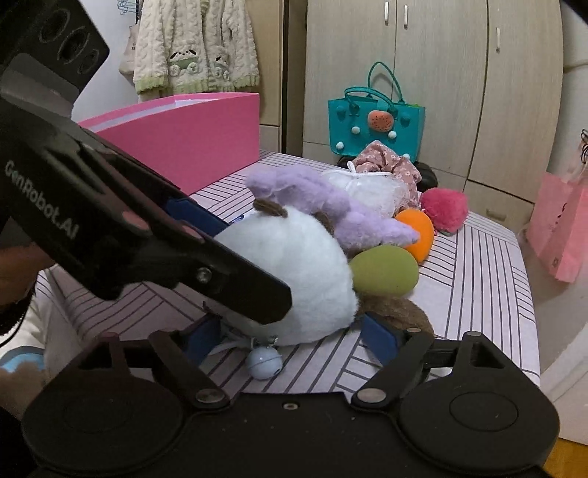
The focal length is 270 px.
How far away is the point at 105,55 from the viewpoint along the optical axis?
4.00 inches

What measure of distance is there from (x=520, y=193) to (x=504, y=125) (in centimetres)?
28.1

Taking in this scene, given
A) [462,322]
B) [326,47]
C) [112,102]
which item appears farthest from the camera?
[112,102]

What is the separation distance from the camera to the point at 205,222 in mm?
152

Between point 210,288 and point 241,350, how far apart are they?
0.265 ft

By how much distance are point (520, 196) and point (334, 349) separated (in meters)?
1.15

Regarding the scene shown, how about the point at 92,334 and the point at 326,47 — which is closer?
the point at 92,334

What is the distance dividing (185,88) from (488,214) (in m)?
1.30

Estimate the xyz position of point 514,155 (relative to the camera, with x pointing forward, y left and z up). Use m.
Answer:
(0.729, -0.861, 0.381)

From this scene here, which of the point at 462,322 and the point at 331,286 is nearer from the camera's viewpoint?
the point at 331,286

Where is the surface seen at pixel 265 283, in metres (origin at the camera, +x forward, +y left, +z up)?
(0.096, 0.008, -0.010)

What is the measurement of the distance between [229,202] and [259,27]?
119.1cm

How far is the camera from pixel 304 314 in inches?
5.06

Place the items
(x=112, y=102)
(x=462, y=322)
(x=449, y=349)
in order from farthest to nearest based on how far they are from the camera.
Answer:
(x=112, y=102)
(x=462, y=322)
(x=449, y=349)

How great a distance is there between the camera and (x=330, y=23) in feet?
2.49

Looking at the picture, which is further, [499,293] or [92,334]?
[499,293]

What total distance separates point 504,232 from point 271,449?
384 mm

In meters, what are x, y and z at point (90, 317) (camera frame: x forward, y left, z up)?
(0.156, 0.144, -0.045)

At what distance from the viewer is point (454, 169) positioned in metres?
0.89

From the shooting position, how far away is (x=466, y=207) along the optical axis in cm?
25.7

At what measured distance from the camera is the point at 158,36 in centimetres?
65.2

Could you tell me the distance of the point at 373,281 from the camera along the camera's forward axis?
0.536 feet

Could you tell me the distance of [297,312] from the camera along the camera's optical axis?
0.420 feet
